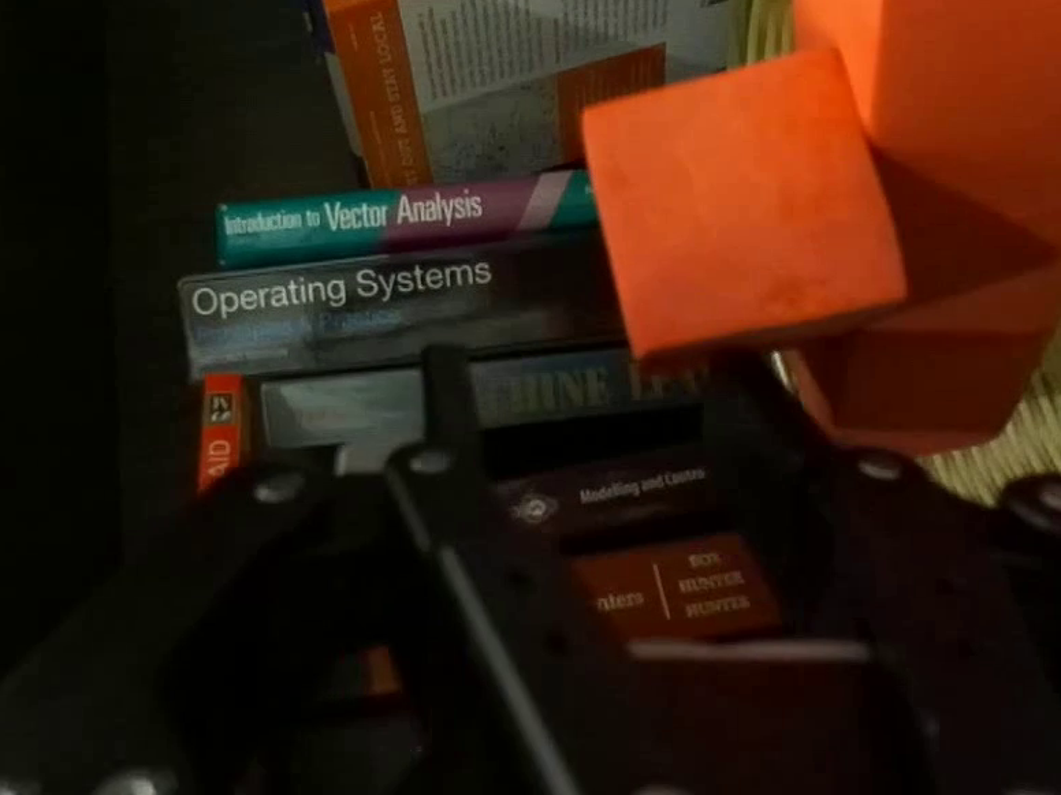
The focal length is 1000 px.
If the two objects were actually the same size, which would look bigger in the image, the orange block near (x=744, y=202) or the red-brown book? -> the orange block
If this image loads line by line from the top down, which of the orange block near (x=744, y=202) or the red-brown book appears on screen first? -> the orange block
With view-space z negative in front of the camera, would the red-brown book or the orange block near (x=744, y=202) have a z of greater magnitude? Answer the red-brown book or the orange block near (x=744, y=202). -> the red-brown book
